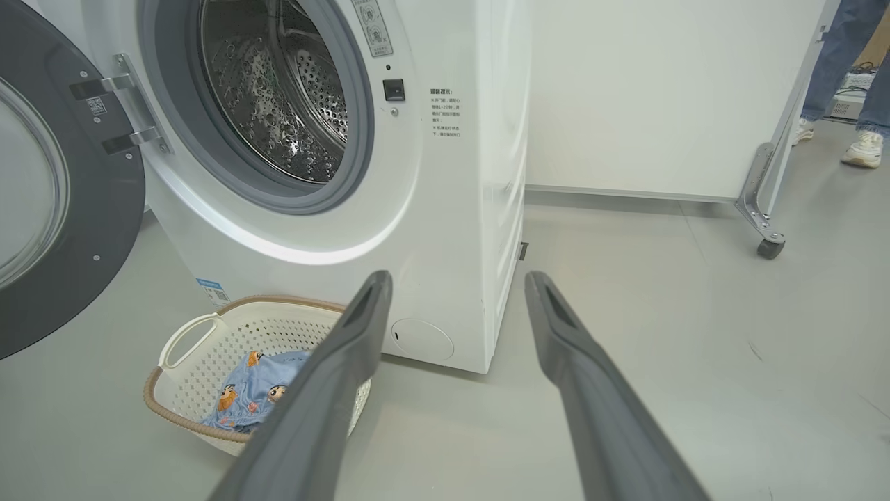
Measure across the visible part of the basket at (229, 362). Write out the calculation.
True size ≈ 23.0 cm
Opposite edges: (181, 427), (278, 296)
Apparent size = √((278 - 181)² + (427 - 296)²) = 163 px
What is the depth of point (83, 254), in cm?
42.5
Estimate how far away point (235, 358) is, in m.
0.584
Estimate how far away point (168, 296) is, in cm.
83.3
